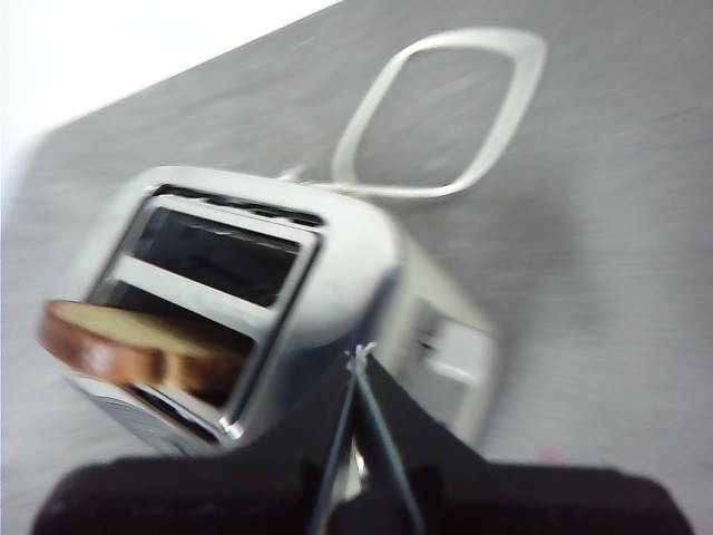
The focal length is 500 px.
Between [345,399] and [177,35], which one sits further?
[177,35]

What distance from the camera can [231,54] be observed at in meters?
0.724

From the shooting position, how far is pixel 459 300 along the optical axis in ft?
0.971

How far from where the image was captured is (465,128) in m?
0.469

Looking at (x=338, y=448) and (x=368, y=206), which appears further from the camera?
(x=368, y=206)

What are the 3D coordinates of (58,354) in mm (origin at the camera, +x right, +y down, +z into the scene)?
(-143, 42, 236)

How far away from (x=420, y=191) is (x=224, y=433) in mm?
295

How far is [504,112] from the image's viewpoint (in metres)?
0.454

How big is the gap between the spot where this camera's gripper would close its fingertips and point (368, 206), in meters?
0.125

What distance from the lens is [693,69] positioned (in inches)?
15.06

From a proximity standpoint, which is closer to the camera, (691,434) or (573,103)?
(691,434)

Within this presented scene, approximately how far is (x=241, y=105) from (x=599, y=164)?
1.508 ft

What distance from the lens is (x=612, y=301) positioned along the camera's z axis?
0.347 meters

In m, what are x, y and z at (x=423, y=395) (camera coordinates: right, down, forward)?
(0.031, 0.069, 0.266)

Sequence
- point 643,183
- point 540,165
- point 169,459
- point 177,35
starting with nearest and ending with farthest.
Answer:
1. point 169,459
2. point 643,183
3. point 540,165
4. point 177,35

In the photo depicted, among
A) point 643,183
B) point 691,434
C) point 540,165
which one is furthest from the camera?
point 540,165

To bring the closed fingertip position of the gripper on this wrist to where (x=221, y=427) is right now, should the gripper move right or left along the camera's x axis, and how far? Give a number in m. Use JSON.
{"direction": "left", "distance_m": 0.066}

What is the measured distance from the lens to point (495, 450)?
34.7cm

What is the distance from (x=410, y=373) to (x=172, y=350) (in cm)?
11.6

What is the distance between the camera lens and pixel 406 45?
1.811 feet

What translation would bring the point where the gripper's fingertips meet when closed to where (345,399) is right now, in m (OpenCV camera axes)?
(-0.004, 0.002, -0.030)

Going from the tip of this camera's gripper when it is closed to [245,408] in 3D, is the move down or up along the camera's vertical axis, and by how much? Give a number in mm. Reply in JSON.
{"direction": "down", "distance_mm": 39}

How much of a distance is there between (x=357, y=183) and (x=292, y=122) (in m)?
0.146

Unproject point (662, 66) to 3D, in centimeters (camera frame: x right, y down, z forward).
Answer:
(23.4, -15.7, 39.6)

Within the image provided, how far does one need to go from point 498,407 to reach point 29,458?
561 millimetres

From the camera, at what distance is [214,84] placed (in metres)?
0.716

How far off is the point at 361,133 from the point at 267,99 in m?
0.173
